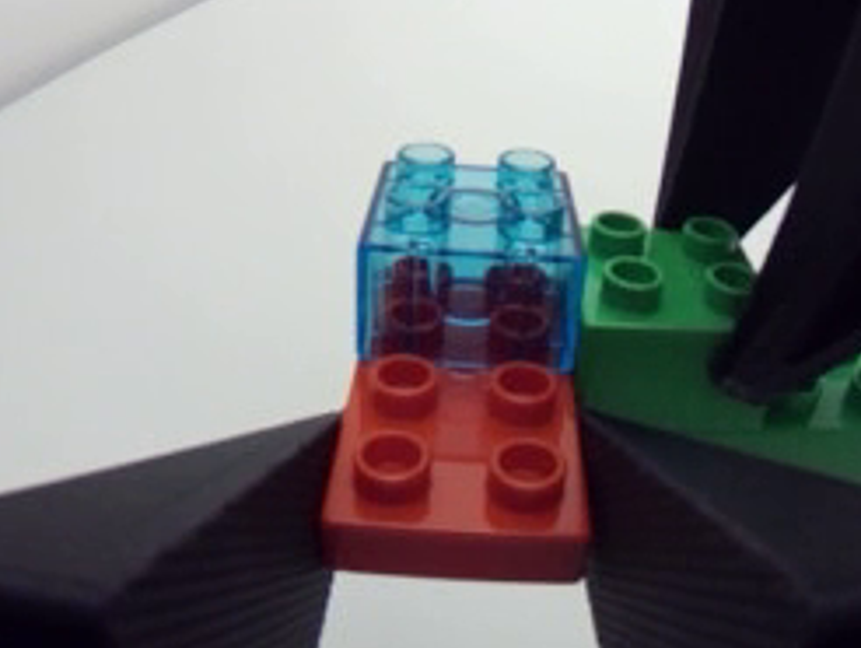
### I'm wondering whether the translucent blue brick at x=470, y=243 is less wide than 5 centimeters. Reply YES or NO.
YES.

